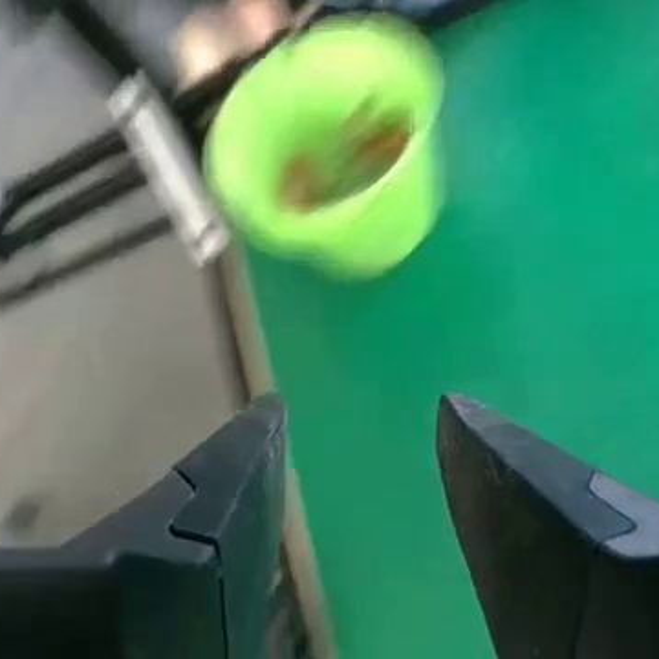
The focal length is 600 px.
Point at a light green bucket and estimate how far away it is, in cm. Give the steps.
Pixel: (363, 61)
Endpoints: (207, 147), (434, 147)
Apparent size = 434 - 207 = 227 px
Physical size: about 15.0 cm
Distance from the camera = focal length * physical size / apparent size = 600 * 15.0 / 227 = 39.6 cm
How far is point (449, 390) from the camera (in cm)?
40.3
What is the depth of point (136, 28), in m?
0.476
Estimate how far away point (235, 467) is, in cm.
7.5
